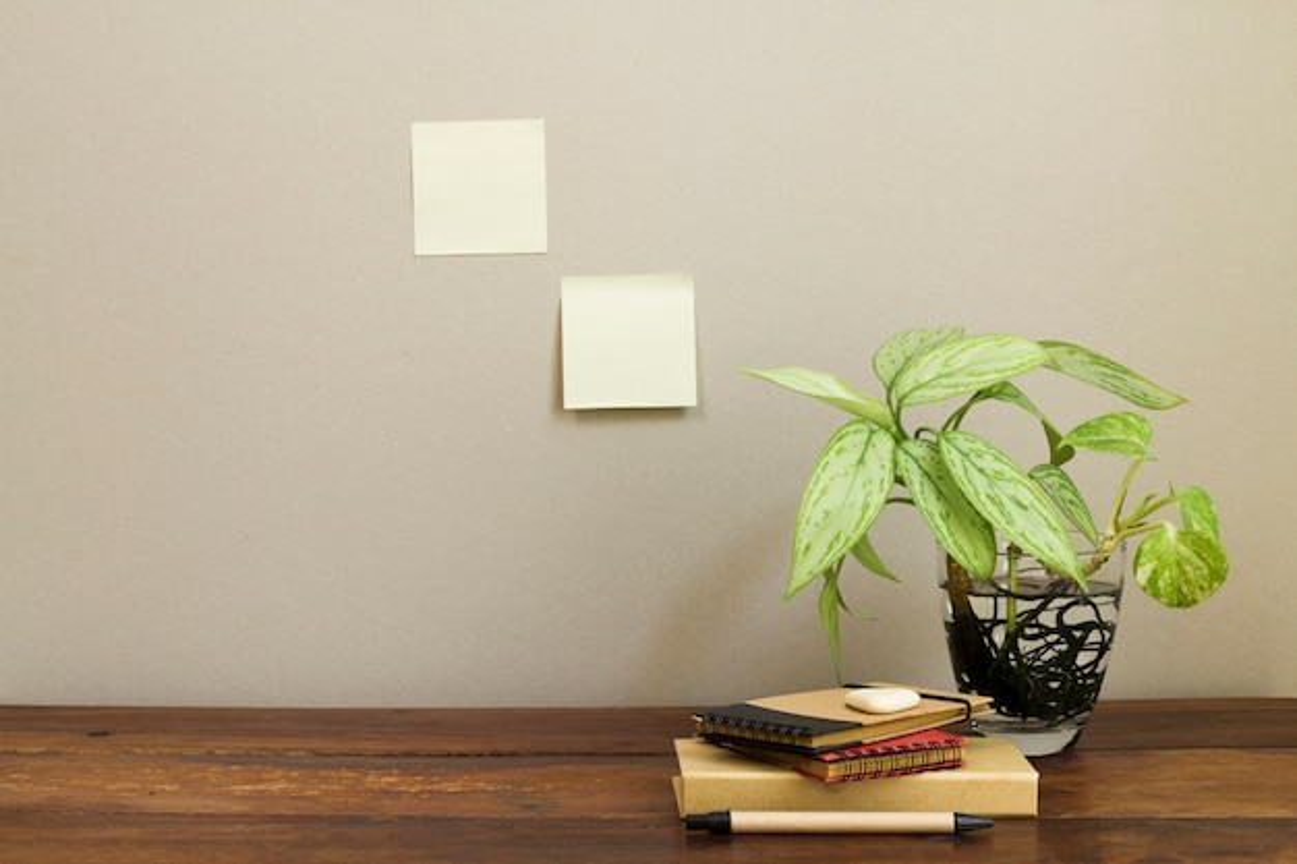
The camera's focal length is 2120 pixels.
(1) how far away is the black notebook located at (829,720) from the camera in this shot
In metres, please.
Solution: Depth: 1.034 metres.
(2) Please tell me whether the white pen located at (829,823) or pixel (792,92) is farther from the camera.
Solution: Looks like pixel (792,92).
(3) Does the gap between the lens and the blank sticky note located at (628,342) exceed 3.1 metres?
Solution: No
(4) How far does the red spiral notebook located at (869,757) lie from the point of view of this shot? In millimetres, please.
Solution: It's about 1012 millimetres away.
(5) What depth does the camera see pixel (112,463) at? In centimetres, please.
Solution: 129.5 centimetres, roughly.
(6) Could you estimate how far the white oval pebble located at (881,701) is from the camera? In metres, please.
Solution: Looks like 1.047 metres.
